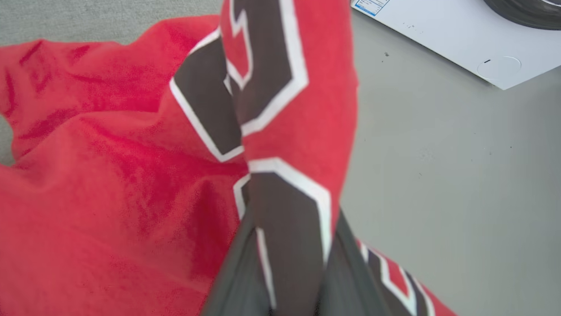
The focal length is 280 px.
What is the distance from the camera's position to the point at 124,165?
0.457ft

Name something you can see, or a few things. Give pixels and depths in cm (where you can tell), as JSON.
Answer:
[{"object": "garment", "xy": [99, 185], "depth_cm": 13.4}, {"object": "white washing machine", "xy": [494, 8]}]

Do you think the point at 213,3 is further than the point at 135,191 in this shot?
Yes

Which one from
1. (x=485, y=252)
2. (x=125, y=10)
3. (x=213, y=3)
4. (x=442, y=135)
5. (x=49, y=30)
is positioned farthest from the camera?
(x=442, y=135)

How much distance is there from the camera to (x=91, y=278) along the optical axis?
12.9 cm

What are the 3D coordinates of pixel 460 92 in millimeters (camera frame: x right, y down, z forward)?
(519, -188, 769)

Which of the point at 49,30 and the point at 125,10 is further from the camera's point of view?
the point at 125,10

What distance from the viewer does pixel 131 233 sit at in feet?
0.456

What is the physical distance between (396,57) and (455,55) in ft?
0.548

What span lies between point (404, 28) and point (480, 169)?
0.438 metres

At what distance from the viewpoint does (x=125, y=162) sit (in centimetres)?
13.9

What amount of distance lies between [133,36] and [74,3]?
4.1cm

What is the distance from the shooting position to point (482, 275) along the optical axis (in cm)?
58.9

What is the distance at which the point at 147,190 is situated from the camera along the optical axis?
0.142 m

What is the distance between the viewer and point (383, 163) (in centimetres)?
61.9

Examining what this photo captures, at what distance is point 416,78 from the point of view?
74.7 cm

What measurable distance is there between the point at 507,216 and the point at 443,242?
22.2 centimetres

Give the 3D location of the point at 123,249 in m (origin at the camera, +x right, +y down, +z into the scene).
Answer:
(-0.076, 0.044, 0.137)
